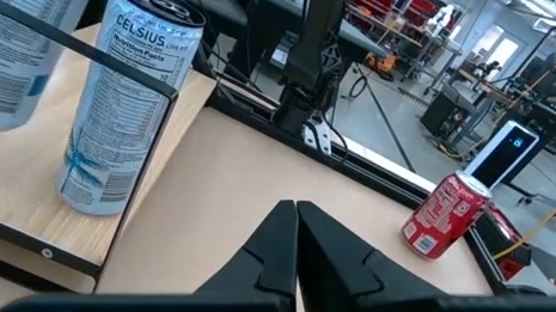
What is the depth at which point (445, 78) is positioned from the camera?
4665 millimetres

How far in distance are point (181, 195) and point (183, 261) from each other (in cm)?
8.9

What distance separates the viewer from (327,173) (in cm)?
63.5

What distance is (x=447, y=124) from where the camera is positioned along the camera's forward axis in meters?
4.576

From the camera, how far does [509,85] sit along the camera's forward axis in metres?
4.366

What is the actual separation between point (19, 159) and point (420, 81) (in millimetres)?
4964

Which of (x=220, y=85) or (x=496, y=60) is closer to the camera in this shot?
(x=220, y=85)

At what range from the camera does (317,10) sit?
0.533m

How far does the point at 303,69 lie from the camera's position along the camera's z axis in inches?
23.65

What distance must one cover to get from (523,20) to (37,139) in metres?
5.165

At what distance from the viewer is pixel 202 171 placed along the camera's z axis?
1.535 ft

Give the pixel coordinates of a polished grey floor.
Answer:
(398, 103)

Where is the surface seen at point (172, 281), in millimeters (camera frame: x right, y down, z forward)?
(-87, 104, 318)

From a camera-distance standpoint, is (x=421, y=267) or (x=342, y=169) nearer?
(x=421, y=267)

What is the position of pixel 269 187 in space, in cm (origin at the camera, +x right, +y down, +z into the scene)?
(-1.2, 4.1, 51.7)

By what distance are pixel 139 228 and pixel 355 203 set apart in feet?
1.147

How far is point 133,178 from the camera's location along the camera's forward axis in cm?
25.9

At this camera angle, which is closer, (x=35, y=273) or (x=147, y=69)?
(x=147, y=69)
